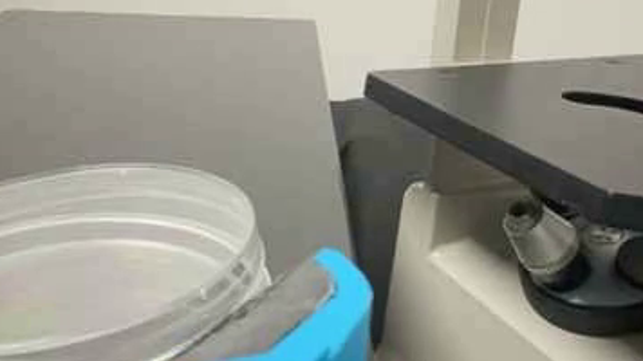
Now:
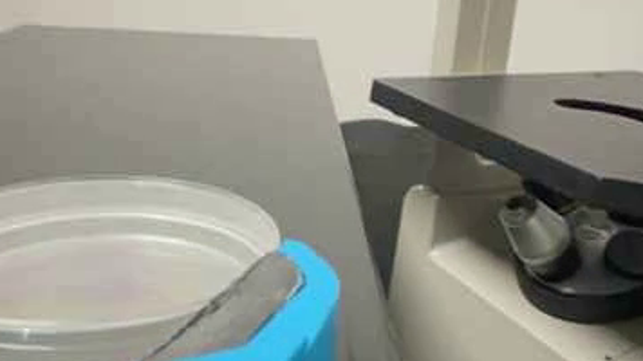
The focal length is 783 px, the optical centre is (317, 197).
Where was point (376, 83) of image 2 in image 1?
[371, 78]
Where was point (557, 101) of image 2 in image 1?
[566, 95]
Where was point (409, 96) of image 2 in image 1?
[406, 93]
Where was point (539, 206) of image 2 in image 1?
[545, 213]
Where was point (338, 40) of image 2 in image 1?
[339, 19]
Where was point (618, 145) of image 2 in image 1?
[631, 150]
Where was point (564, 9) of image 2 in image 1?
out of view
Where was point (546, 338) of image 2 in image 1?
[552, 352]
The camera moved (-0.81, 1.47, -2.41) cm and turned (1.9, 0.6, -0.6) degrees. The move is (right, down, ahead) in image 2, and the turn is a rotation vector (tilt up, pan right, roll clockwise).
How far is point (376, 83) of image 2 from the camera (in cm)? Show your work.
Match in image 1: (371, 78)
Lens distortion: small
Without the rotation = (371, 78) rotated by (-1.9, -0.6, 0.6) degrees = (364, 105)
Disparity in y = 105 - 83 = 22 px
Pixels from centre = 105 - 197 = -92 px
Depth = (focal length * move down - pixels from centre * move ahead) / disparity = (783 * 1.47 - (-92) * (-2.41)) / 22 = (1151.01 - 221.72) / 22 = 929.29 / 22 = 42.2 cm
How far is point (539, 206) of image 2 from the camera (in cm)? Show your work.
Match in image 1: (545, 213)
Lens distortion: small
Without the rotation = (545, 213) rotated by (-1.9, -0.6, 0.6) degrees = (536, 241)
Disparity in y = 241 - 206 = 35 px
Pixels from centre = 241 - 197 = 44 px
Depth = (focal length * move down - pixels from centre * move ahead) / disparity = (783 * 1.47 - 44 * (-2.41)) / 35 = (1151.01 - (-106.04)) / 35 = 1257.05 / 35 = 35.9 cm
